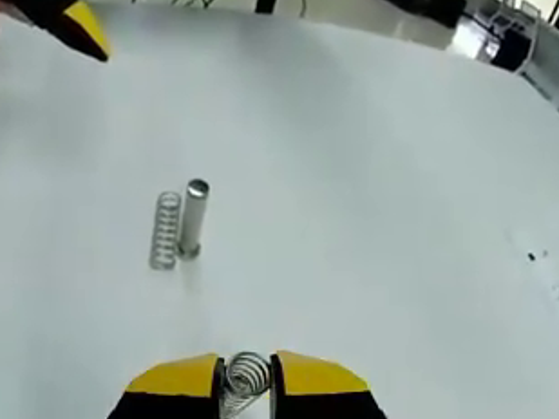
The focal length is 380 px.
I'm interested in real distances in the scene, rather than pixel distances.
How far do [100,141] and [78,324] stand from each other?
6.07 inches

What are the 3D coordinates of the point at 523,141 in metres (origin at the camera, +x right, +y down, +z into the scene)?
(0.407, -0.104, 0.535)

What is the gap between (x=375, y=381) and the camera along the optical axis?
0.677ft

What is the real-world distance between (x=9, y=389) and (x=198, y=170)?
200mm

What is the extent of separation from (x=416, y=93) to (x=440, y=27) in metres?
4.67

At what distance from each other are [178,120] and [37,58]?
0.19 m

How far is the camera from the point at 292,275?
0.24m

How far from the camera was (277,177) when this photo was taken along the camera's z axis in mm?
301

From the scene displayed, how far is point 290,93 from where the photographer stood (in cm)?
40.1

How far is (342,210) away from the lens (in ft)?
0.98

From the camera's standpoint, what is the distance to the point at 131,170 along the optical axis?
26.3 centimetres

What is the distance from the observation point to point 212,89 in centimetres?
36.5

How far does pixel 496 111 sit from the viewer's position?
1.915 feet

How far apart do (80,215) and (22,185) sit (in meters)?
0.05

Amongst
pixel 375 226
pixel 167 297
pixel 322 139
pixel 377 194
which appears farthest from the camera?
pixel 322 139

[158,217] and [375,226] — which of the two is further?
[375,226]

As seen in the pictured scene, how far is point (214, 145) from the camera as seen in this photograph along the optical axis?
0.31m

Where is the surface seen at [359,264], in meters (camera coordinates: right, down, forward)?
(0.056, 0.039, 0.264)

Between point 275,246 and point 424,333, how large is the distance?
4.69 inches

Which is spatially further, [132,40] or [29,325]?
[132,40]

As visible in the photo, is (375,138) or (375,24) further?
(375,24)

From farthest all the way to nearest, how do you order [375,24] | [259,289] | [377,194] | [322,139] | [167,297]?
[375,24]
[322,139]
[377,194]
[259,289]
[167,297]

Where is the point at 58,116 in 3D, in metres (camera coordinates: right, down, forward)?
(-0.185, -0.078, 0.279)
